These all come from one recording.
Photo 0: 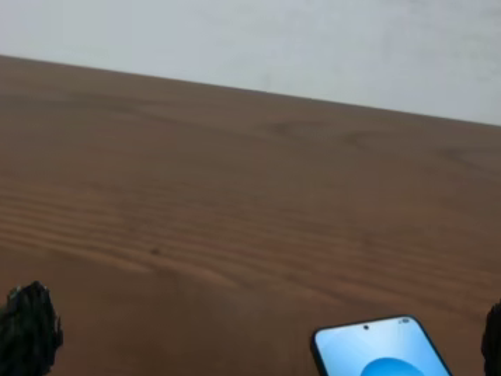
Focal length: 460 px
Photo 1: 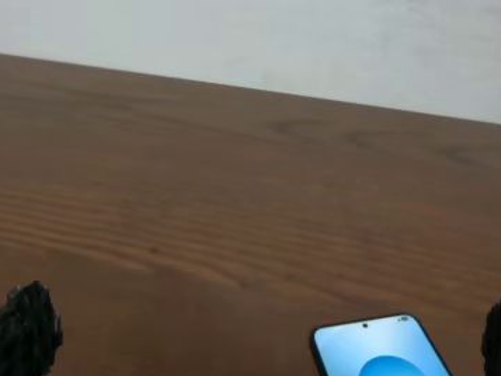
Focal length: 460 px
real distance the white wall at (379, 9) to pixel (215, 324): 43 centimetres.
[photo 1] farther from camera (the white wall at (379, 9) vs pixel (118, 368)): The white wall at (379, 9).
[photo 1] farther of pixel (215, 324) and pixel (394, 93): Pixel (394, 93).
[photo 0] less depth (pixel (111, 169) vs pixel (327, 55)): Pixel (111, 169).
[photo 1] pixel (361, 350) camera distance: 28 centimetres.
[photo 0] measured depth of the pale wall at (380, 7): 53 centimetres.
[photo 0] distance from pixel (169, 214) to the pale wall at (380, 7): 36 centimetres.
